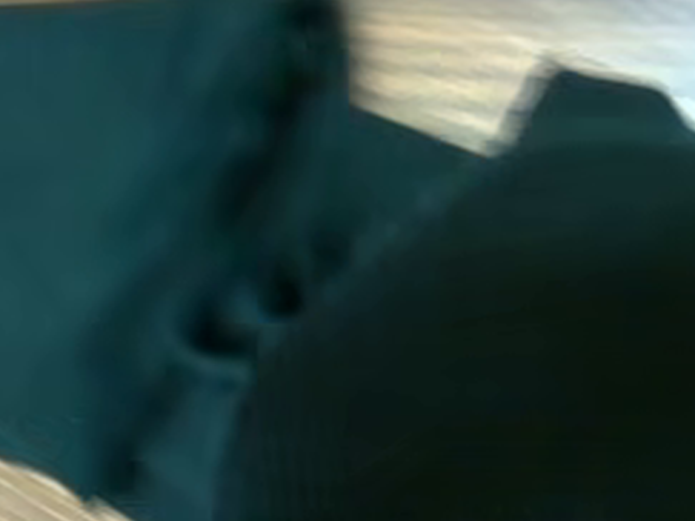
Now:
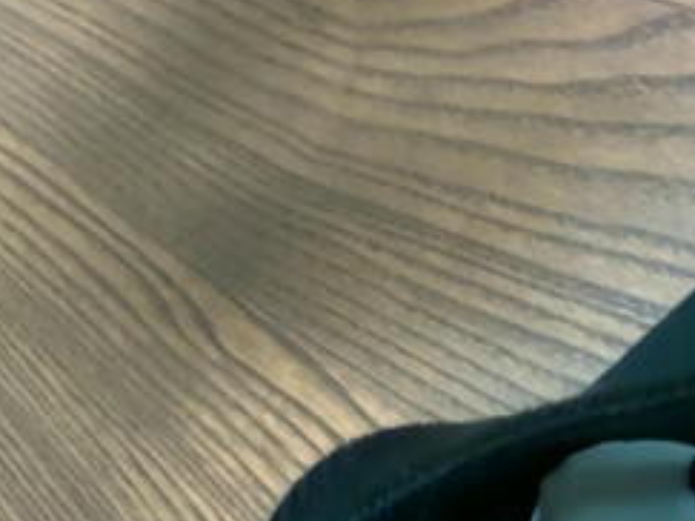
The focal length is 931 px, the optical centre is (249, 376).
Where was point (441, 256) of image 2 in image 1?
out of view
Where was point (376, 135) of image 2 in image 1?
out of view
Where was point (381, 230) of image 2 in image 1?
out of view
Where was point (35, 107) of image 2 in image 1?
out of view
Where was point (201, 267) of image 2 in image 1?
out of view
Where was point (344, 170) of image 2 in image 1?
out of view
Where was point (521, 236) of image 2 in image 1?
out of view
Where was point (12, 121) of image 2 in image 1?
out of view
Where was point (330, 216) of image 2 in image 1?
out of view
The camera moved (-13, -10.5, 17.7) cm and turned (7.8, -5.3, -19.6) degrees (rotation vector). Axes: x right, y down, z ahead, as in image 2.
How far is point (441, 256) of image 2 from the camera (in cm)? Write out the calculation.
Match in image 1: out of view, so can't triangulate
Depth ≈ 24.2 cm
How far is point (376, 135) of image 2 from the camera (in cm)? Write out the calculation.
Match in image 1: out of view, so can't triangulate
Depth ≈ 26.3 cm
